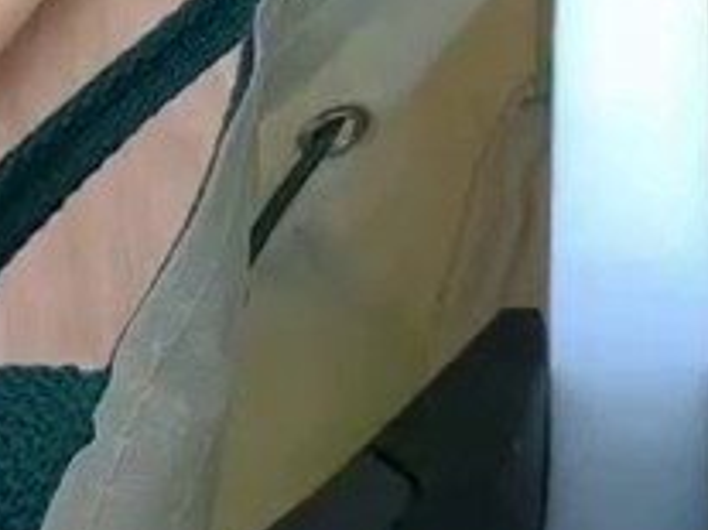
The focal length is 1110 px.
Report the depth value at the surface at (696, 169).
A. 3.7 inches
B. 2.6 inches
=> A
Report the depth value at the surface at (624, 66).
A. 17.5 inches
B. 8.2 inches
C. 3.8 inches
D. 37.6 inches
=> C
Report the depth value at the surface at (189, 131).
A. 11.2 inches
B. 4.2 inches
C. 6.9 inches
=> A
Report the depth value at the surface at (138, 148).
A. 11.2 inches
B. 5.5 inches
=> A
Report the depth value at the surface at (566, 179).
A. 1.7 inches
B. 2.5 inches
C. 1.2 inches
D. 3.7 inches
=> D
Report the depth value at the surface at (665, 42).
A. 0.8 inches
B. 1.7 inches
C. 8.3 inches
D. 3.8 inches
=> D
